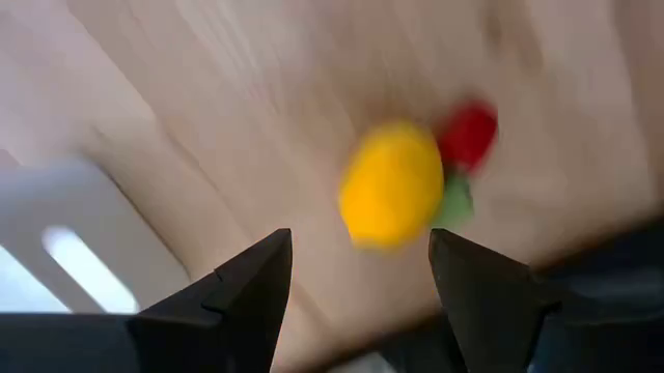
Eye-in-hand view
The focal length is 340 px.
Note to self: check how much farther the spot at 353,196 is from the camera than the spot at 238,284.
=> roughly 10.7 cm
Work out how far the spot at 547,250 is from the camera's viewpoint.
=> roughly 22.7 cm
the depth at the spot at 196,227?
=> roughly 22.4 cm
please estimate depth for the spot at 535,102
=> roughly 19.0 cm
How distant is the spot at 196,227 from the spot at 353,196?
=> roughly 11.6 cm
Checking: how far is the spot at 132,28 from my camera right now?
=> roughly 17.8 cm
For this image, determine the depth of the spot at 173,90.
=> roughly 19.0 cm
Estimate the true distance between the spot at 173,90 and the spot at 535,102.
=> roughly 20.6 cm
